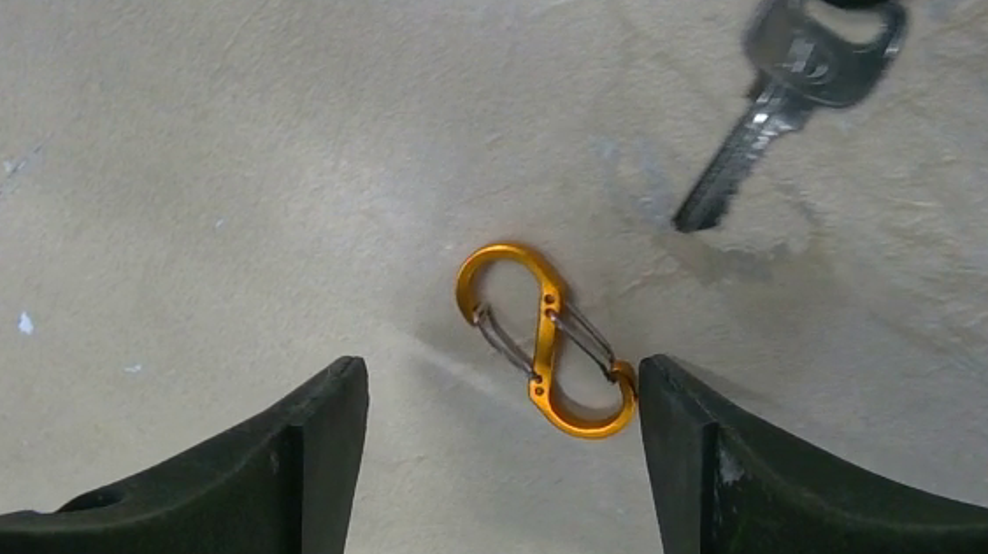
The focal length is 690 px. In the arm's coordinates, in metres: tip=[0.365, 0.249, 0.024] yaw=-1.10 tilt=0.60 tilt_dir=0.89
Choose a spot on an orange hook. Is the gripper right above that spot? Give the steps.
Orange hook: pixel (558, 316)
Where the gripper would land: (514, 348)
Offset right in the image ≈ 0.011 m
Offset up in the image ≈ 0.010 m
Image right, in the arm's axes = (cos(yaw), sin(yaw)) = (cos(-1.10), sin(-1.10)) = (0.454, -0.891)
Image up, in the arm's axes = (-sin(yaw), cos(yaw)) = (0.891, 0.454)
Move = offset right * image right + offset up * image up = 0.011 * (0.454, -0.891) + 0.010 * (0.891, 0.454) = (0.014, -0.005) m
New position = tip + move = (0.365, 0.249) + (0.014, -0.005) = (0.379, 0.244) m
Distance to move = sqrt(0.014^2 + (-0.005)^2) = 0.015 m
Lined up (within 0.02 m)? 0.015 < 0.02, so yes
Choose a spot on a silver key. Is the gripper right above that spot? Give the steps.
Silver key: pixel (808, 67)
Where the gripper would land: (514, 348)
Offset right in the image ≈ 0.055 m
Offset up in the image ≈ 0.063 m
Image right, in the arm's axes = (cos(yaw), sin(yaw)) = (cos(-1.10), sin(-1.10)) = (0.454, -0.891)
Image up, in the arm's axes = (-sin(yaw), cos(yaw)) = (0.891, 0.454)
Move = offset right * image right + offset up * image up = 0.055 * (0.454, -0.891) + 0.063 * (0.891, 0.454) = (0.081, -0.020) m
New position = tip + move = (0.365, 0.249) + (0.081, -0.020) = (0.446, 0.229) m
Distance to move = sqrt(0.081^2 + (-0.020)^2) = 0.083 m
Lined up (within 0.02 m)? 0.083 >= 0.02, so no
